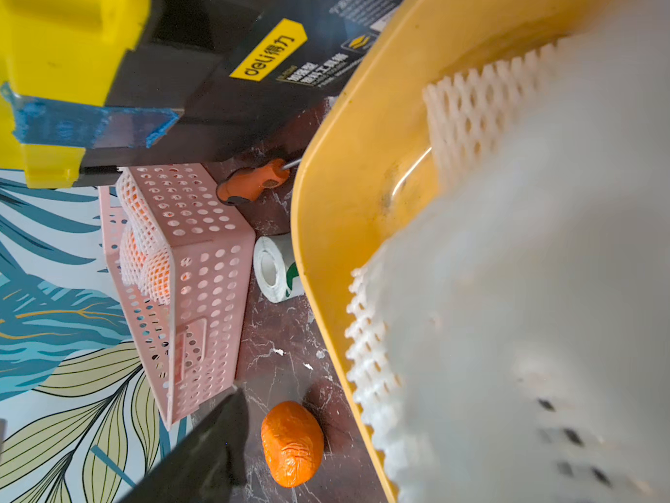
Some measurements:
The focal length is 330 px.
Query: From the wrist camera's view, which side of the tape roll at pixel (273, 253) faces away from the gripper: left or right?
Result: left
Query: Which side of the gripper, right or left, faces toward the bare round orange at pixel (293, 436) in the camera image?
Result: left
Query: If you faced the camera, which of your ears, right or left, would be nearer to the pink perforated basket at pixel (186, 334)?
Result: right
